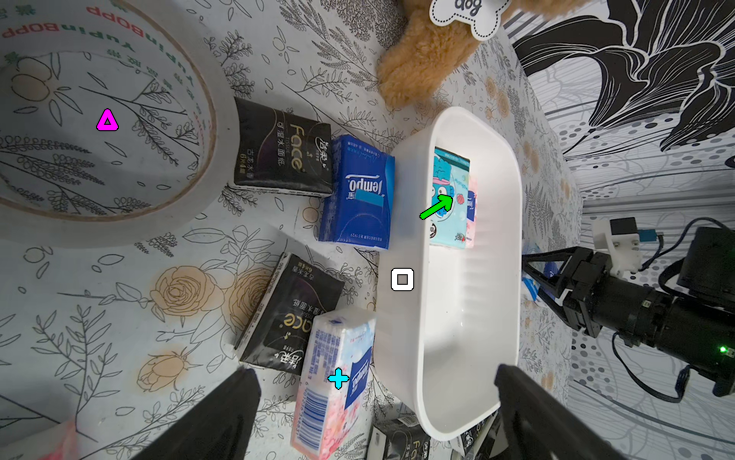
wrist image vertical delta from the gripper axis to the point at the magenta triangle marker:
up by 7.6 centimeters
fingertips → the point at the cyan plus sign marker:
6.9 centimeters
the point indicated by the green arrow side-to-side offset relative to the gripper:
right by 6.2 centimeters
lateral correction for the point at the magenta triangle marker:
left by 13.1 centimeters
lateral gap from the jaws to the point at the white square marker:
right by 2.3 centimeters
